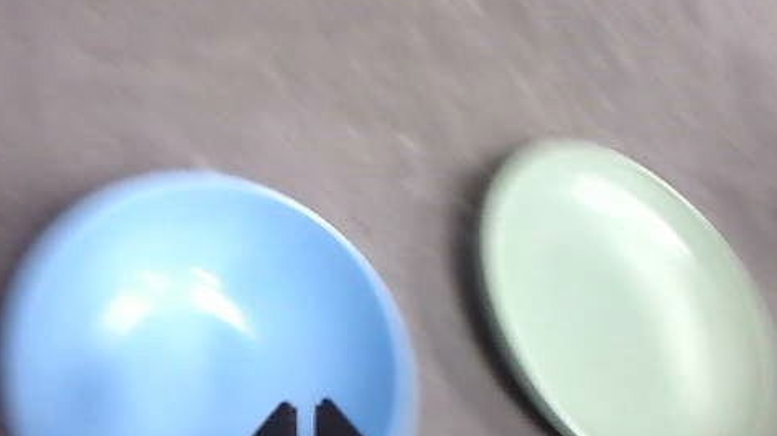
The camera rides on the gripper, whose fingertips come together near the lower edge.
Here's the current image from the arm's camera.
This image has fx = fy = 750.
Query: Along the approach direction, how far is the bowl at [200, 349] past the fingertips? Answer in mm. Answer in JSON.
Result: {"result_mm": 157}
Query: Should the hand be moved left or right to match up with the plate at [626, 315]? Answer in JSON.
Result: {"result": "right"}
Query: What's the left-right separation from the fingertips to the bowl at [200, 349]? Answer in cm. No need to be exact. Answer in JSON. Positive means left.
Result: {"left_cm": 4}
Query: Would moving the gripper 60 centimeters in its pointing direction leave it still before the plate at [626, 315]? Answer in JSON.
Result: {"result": false}
